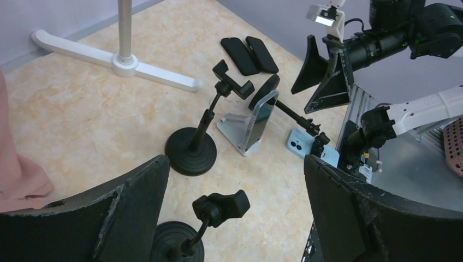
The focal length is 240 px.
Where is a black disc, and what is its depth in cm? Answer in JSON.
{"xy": [191, 163], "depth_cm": 48.8}
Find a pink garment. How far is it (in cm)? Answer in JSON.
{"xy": [26, 185], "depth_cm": 34.2}
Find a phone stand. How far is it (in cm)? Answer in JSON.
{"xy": [190, 148], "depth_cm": 49.6}
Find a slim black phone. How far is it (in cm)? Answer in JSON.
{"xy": [235, 48], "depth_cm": 73.6}
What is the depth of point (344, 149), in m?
0.685
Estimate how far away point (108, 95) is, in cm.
51.7
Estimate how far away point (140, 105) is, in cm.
53.1
